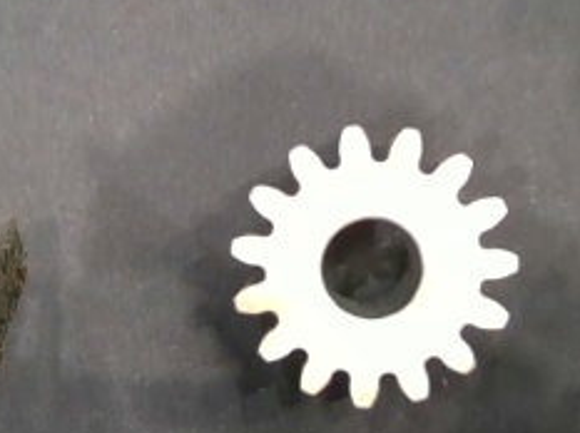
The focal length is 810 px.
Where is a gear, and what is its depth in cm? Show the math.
Pixel: (374, 190)
Opposite edges: (260, 267), (516, 267)
Span in the image = 516 − 260 = 256 px
Real span ≈ 3.9 cm
Depth = focal length × real span / span in the image = 810 × 3.9 / 256 = 12.3 cm
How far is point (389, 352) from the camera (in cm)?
12.3
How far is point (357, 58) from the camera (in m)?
0.141
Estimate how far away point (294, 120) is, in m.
0.143
